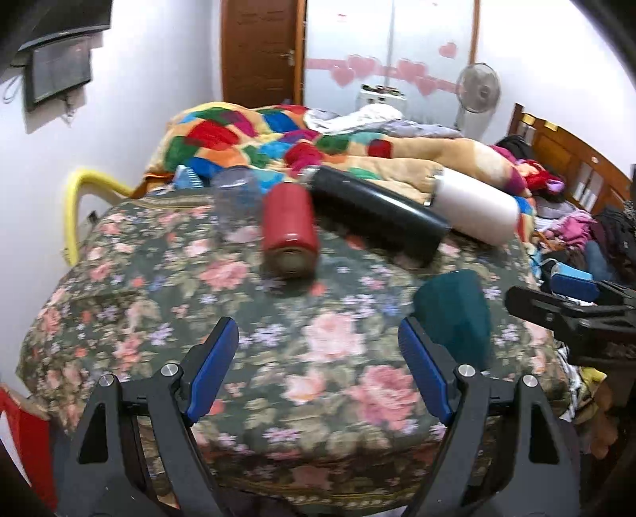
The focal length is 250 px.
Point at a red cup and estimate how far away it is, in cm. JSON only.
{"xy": [289, 231], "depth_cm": 23.9}
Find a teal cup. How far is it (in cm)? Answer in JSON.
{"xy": [453, 314], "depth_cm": 17.3}
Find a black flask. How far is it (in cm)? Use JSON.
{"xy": [377, 215], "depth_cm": 28.0}
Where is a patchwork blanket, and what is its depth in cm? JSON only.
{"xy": [278, 139], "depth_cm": 81.1}
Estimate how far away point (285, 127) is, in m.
0.896
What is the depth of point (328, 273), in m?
0.278
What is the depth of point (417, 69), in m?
1.526
